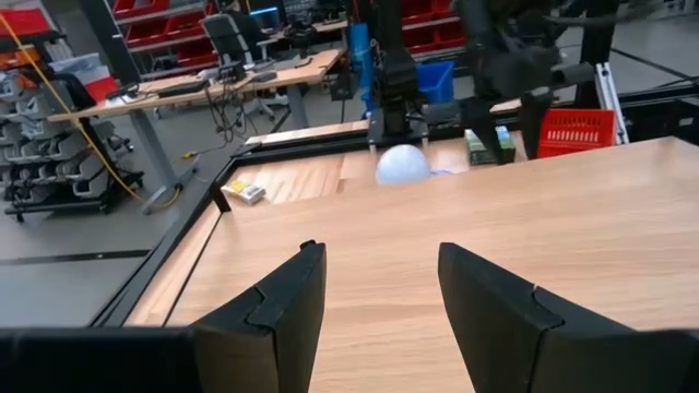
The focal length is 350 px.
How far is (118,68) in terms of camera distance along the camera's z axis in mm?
4683

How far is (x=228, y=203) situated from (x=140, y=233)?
210.6 centimetres

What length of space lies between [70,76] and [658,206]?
9.275 ft

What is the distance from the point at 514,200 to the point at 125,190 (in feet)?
10.94

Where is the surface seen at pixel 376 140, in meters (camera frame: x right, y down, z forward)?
(0.049, -0.122, 0.727)

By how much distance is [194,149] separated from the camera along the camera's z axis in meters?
3.45

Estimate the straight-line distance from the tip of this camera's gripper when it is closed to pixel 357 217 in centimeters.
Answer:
18.0

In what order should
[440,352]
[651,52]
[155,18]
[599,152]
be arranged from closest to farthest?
[440,352] < [599,152] < [651,52] < [155,18]

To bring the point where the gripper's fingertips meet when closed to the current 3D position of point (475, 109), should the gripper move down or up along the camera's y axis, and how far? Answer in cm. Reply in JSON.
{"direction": "up", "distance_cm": 12.4}

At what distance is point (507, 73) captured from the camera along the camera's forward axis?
362 millimetres

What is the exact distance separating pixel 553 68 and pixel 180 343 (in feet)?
1.50

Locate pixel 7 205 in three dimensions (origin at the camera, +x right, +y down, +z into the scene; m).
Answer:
(-2.804, 0.048, 2.840)

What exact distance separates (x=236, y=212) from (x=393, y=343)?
0.20 meters

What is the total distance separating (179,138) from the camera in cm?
384.4

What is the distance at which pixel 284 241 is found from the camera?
0.915 ft

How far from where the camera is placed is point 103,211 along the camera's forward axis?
9.017 ft

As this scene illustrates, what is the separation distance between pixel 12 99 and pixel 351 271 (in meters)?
3.07

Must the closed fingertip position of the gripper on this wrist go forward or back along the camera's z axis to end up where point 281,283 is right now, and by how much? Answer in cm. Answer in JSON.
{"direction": "back", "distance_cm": 3.2}

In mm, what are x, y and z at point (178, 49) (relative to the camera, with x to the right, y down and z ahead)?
(-2236, -1933, 4505)

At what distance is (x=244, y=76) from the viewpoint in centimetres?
210.2

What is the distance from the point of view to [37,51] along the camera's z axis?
2.24m

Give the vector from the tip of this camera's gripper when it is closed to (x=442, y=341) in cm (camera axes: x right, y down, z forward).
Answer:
(3.8, 5.6, 7.8)

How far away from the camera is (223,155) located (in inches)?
128.59

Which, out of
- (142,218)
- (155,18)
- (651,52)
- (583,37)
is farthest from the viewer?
(155,18)

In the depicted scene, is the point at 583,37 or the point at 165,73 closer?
the point at 583,37

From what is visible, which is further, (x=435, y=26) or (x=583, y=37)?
(x=435, y=26)

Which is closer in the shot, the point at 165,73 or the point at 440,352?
the point at 440,352
